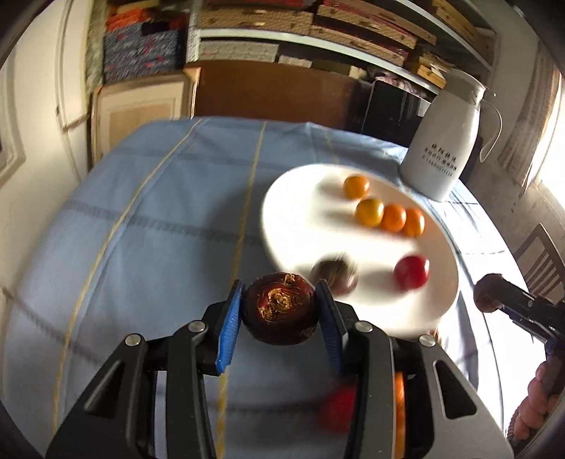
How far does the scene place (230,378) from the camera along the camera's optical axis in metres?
0.14

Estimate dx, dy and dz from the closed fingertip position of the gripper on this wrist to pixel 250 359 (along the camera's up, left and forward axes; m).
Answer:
(-0.065, 0.022, 0.019)

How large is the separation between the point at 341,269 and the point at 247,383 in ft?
0.40

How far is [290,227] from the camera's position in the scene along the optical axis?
243mm

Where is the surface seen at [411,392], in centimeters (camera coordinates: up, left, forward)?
(-5.5, -4.6, 4.9)

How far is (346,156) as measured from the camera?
1.435 ft

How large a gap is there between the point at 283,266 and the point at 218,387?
0.11m

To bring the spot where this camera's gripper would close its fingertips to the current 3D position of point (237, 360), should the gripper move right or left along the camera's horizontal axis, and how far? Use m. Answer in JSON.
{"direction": "left", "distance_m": 0.033}

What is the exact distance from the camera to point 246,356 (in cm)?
15.1

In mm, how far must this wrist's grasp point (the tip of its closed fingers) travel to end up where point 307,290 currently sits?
28

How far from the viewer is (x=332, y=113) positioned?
1.01 meters

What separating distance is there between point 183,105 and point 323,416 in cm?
116.8

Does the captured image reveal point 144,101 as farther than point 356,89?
No

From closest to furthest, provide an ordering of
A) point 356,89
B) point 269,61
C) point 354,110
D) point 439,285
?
point 439,285, point 269,61, point 356,89, point 354,110

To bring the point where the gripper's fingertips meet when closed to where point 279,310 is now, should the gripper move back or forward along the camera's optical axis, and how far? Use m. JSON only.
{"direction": "back", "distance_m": 0.032}

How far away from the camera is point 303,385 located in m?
0.14

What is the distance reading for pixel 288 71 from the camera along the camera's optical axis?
0.86 m

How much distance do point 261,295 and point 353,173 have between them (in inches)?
10.94

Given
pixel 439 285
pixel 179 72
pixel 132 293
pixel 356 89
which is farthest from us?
pixel 356 89

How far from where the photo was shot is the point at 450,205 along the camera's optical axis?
1.313 feet

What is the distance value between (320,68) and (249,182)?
103.6cm

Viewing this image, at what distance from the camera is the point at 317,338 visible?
17.0cm

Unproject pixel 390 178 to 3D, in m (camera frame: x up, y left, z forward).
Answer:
(0.115, -0.234, 0.406)

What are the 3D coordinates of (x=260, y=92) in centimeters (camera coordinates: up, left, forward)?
(70.1, 9.4, 92.2)

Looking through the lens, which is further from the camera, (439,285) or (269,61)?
(269,61)

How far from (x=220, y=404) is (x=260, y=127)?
1.696ft

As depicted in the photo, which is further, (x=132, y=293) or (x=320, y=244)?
(x=320, y=244)
